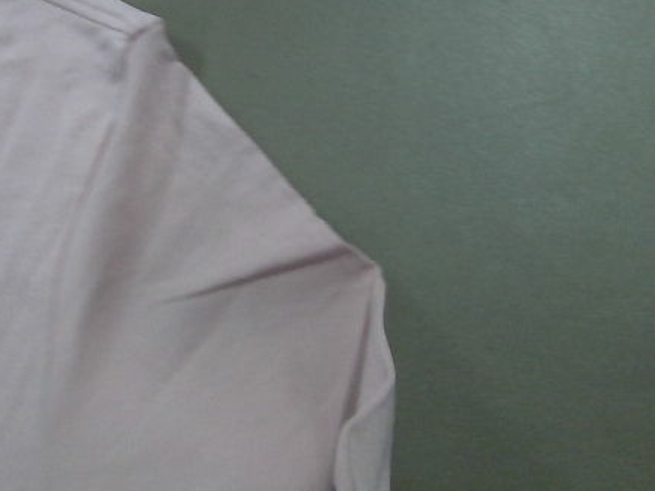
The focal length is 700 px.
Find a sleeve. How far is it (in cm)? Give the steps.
Location: (228, 386)
Endpoints: (72, 272), (381, 277)
Apparent size = √((381 − 72)² + (277 − 272)²) = 309 px
Physical size ≈ 10.2 cm
Distance from the camera = focal length × physical size ÷ apparent size = 700 × 10.2 ÷ 309 = 23.1 cm
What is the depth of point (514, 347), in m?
0.208
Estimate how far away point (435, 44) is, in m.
0.240
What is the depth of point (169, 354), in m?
0.222
